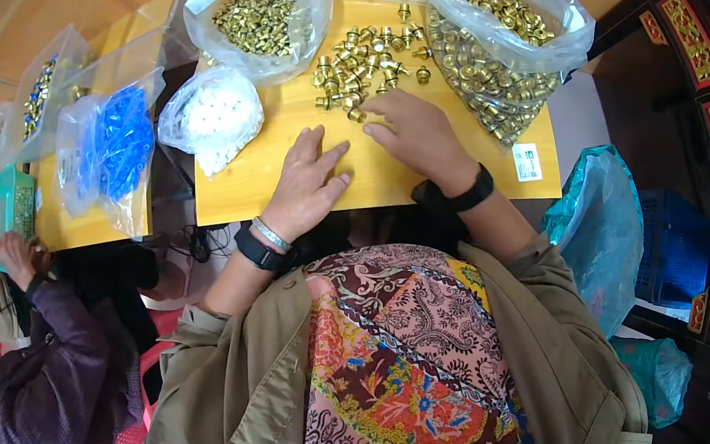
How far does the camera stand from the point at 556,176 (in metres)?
0.400

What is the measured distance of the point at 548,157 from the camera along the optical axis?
0.401 m

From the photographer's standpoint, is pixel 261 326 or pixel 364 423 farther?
pixel 261 326

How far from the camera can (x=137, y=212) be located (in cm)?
41.3

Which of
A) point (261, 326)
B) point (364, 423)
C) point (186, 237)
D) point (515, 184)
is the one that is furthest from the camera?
point (186, 237)

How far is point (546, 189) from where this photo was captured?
0.400 m

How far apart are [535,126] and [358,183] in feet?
1.034

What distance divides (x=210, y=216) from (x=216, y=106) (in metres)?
0.171

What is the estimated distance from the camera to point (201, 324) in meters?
0.289

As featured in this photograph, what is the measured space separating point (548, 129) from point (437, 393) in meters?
0.458

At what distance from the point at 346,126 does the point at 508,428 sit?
406 millimetres

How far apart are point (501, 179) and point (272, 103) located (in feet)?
1.203

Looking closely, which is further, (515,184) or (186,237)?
(186,237)

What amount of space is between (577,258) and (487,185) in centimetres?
59.1

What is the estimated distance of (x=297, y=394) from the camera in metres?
0.153

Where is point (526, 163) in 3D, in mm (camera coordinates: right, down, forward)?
(274, -98, 402)

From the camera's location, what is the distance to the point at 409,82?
40.8cm

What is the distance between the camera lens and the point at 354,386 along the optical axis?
0.564 feet

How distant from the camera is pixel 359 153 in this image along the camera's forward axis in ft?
1.356

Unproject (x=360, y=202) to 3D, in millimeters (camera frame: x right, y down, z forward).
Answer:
(7, -28, 404)

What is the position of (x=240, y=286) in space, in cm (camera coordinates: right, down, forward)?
(-13.2, 7.2, 31.0)

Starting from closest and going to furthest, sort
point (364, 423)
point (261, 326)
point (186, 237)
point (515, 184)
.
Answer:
point (364, 423), point (261, 326), point (515, 184), point (186, 237)
